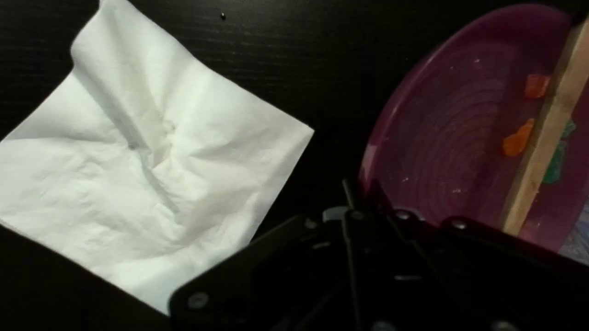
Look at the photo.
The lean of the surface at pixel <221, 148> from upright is 72 deg.
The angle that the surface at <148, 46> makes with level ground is 12 deg.
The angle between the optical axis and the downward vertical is 26 deg.
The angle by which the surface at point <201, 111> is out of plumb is 53 deg.
